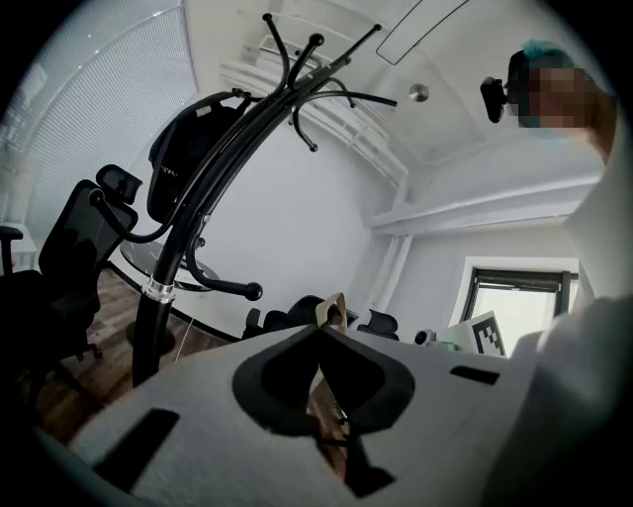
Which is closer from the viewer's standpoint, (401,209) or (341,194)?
(401,209)

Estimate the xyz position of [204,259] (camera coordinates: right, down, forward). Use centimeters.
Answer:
(-116.0, 8.1, 132.8)

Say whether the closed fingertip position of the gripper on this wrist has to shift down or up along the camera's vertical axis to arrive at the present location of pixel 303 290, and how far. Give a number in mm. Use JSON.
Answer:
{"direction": "down", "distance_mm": 385}

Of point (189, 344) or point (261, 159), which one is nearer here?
point (189, 344)

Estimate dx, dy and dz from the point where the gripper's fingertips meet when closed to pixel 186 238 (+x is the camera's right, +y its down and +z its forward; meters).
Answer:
(-0.181, -0.072, 0.052)

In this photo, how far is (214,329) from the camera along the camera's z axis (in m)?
1.336

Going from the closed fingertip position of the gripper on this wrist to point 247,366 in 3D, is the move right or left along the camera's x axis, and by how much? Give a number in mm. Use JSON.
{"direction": "left", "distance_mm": 38}

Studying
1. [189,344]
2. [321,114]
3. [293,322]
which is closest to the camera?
[293,322]

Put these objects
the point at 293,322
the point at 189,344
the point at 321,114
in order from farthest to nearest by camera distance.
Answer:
the point at 321,114 > the point at 189,344 > the point at 293,322

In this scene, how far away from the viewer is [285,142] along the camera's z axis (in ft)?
5.364

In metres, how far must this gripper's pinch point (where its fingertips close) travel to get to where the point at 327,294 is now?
1.722

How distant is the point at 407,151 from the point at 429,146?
34.8cm

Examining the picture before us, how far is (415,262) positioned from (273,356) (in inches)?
70.07

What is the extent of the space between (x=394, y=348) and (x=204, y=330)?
1.945m

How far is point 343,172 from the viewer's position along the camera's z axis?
1.859m

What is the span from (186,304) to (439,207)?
258.7 cm

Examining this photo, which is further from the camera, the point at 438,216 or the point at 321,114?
the point at 321,114

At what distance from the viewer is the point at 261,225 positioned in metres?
1.528

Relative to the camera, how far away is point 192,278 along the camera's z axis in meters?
0.696

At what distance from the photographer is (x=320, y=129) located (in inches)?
70.06

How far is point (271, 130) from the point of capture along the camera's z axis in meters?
0.199

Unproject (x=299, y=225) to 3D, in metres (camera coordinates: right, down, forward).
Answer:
(-0.199, -0.302, 1.657)

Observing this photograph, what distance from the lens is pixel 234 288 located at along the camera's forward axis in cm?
15.8

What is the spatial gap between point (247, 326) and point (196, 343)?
837 millimetres

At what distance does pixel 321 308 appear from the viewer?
0.115 meters

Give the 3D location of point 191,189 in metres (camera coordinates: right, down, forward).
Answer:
(-0.169, -0.084, 0.158)

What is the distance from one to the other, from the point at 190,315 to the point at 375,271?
2.229 meters
